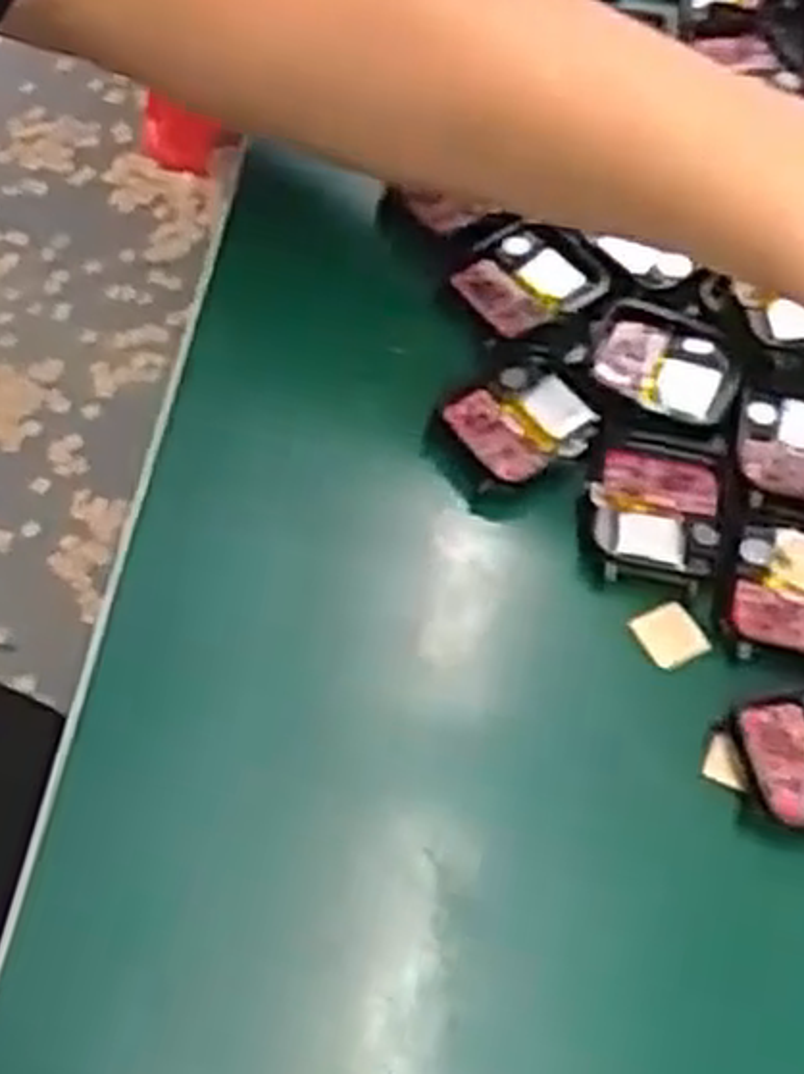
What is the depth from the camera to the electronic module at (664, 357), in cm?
41.3
